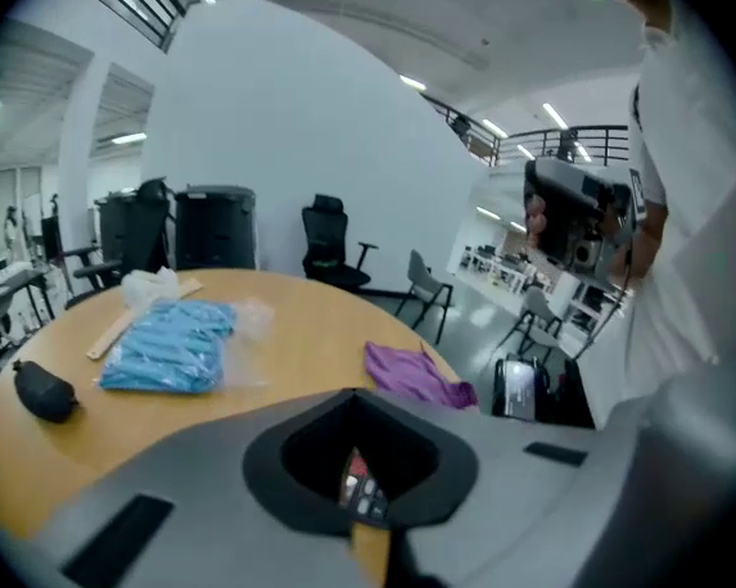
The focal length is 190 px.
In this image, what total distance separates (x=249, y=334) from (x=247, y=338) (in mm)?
13

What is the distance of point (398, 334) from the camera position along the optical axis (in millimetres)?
481

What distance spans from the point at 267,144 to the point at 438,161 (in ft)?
6.17

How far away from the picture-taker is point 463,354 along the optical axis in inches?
69.94

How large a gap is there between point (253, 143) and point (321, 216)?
39.55 inches

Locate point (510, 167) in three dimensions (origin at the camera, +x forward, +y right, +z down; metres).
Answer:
(3.324, 3.184, -2.767)

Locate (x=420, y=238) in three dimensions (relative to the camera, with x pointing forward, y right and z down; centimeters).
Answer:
(237.6, 67.2, -70.7)

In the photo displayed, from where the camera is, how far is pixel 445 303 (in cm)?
166.6

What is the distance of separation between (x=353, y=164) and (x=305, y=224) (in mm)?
822

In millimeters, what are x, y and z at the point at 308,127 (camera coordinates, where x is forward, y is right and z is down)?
(1469, -542, -1610)

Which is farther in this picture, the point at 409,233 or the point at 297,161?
the point at 409,233

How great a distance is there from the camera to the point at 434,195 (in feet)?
7.13

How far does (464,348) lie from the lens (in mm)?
1881

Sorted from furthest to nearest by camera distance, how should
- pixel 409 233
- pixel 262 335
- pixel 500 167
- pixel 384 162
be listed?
pixel 500 167 → pixel 409 233 → pixel 384 162 → pixel 262 335

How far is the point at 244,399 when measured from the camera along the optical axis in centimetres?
22.0

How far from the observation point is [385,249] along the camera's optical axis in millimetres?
2293

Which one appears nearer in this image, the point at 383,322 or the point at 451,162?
the point at 383,322

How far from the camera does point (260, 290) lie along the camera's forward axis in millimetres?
512

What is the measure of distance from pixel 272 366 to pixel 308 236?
1.59 metres

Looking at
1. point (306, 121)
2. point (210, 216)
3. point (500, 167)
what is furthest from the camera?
point (500, 167)

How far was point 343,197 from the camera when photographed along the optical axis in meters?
1.88

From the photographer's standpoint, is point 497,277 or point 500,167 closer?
point 500,167

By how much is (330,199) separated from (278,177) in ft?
1.86
